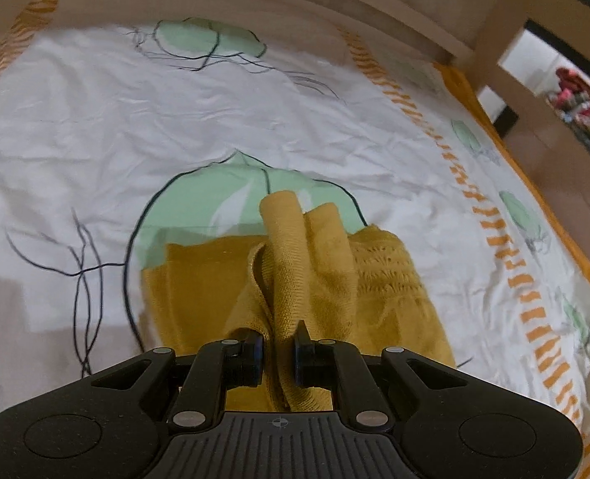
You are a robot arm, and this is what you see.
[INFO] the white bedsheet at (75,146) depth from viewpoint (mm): 228
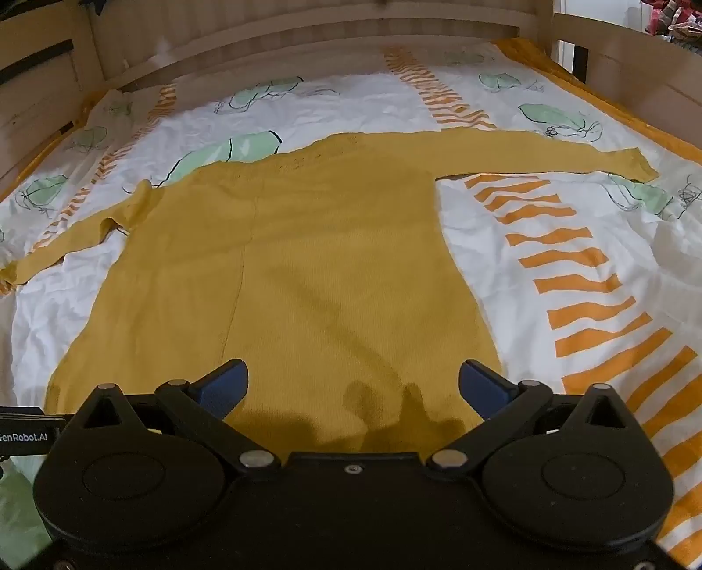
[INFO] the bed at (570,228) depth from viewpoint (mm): 248
